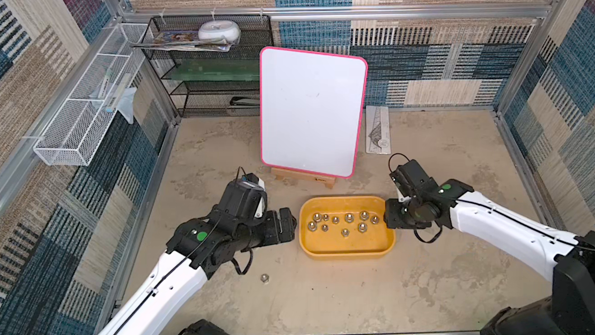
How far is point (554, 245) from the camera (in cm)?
46.9
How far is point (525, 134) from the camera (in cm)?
113.0
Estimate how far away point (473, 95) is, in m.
1.235
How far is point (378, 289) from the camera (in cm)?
85.0
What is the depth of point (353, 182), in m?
1.044
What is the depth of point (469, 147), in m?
1.127
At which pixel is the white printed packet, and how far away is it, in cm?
(378, 116), 120.4 cm
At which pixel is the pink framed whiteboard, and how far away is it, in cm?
(309, 96), 90.8 cm
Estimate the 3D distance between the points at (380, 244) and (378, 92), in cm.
53.8
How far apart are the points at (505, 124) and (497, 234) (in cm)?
84.6
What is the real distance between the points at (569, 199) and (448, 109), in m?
0.473
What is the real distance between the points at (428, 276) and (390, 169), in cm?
35.1
